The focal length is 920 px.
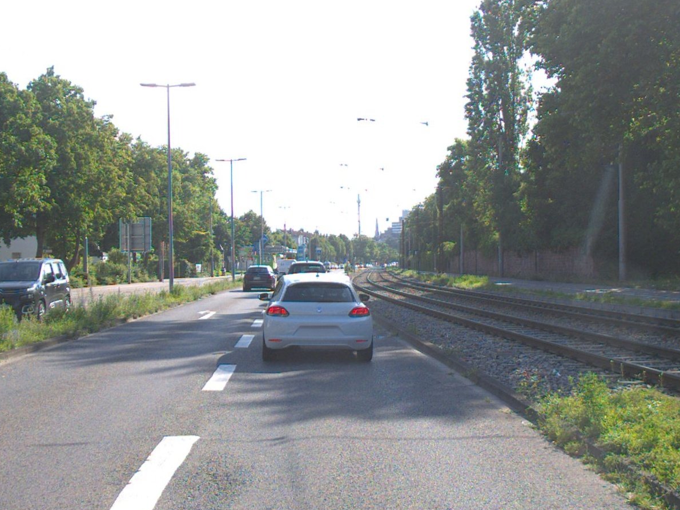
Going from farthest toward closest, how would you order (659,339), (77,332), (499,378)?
(77,332) → (659,339) → (499,378)

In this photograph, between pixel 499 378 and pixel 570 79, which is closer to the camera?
pixel 499 378

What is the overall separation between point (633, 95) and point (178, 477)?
31043 millimetres

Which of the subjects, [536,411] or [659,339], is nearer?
[536,411]

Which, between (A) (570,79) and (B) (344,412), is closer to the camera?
(B) (344,412)

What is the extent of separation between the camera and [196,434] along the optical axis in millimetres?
8478

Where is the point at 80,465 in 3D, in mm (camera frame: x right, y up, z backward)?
(-2019, -1559, -7146)

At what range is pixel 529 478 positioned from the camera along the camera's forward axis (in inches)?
265

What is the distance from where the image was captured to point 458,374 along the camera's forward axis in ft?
42.9

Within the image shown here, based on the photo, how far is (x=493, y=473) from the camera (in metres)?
6.93

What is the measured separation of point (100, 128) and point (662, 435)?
214 ft

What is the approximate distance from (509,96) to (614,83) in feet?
118

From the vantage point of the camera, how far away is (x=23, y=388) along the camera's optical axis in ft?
39.2

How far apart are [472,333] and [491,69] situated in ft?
184

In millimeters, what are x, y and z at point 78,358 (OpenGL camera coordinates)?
(-4487, -1700, -15800)

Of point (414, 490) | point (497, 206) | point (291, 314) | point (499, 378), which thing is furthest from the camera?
point (497, 206)

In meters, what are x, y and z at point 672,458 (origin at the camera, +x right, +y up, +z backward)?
(2.34, -1.36, -6.47)

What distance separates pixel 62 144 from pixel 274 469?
57018 millimetres

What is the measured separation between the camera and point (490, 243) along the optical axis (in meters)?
75.6

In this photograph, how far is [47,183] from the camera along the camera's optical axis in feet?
205

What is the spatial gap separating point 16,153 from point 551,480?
51528 millimetres

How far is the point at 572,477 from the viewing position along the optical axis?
6.77m

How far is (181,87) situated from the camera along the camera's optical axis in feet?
127
